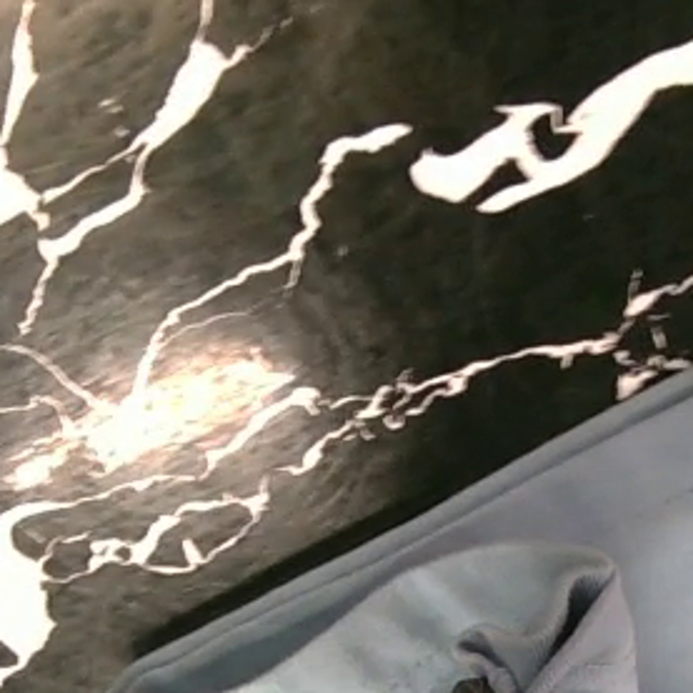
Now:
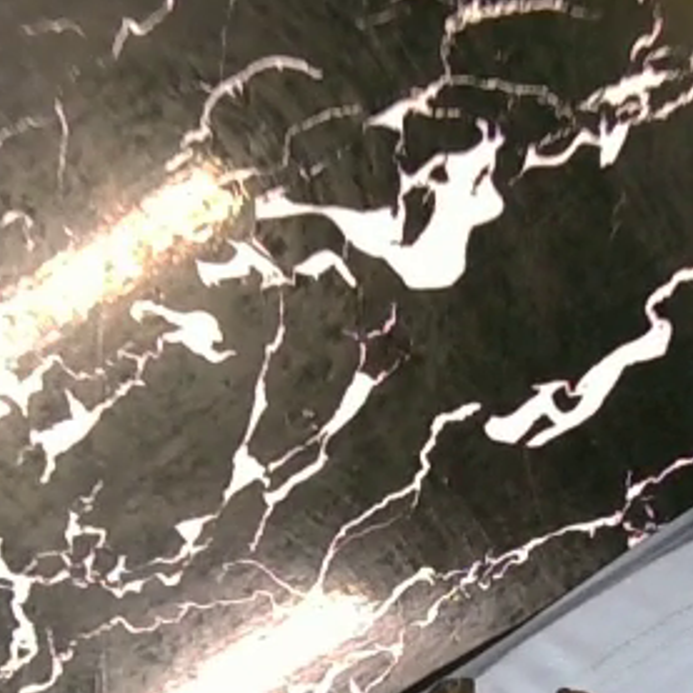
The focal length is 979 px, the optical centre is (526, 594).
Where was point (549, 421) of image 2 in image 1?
[519, 172]
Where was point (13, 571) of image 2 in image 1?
out of view
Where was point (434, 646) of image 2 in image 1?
[313, 504]
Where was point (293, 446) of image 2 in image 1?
[87, 163]
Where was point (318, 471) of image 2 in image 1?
[131, 212]
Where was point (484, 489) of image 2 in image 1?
[403, 273]
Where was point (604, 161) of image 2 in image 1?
out of view
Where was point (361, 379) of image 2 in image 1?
[203, 54]
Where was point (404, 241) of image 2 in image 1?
out of view
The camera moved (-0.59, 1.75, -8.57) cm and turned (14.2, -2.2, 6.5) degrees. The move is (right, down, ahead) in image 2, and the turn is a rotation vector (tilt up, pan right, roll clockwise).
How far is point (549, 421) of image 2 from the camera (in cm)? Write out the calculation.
Match in image 1: (519, 172)
Lens distortion: small
Without the rotation = (519, 172) rotated by (-14.2, 2.2, -6.5) degrees = (525, 438)
Parallax in x = 525 - 549 = -24 px
Pixels from centre = 525 - 526 = -1 px
Depth = (focal length * move right - pixels from centre * move ahead) / parallax = (979 * (-0.59) - (-1) * (-8.57)) / (-24) = (-577.61 - 8.57) / (-24) = -586.18 / (-24) = 24.4 cm
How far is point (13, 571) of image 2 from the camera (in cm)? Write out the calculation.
Match in image 1: out of view, so can't triangulate
Depth by eye: about 23.8 cm
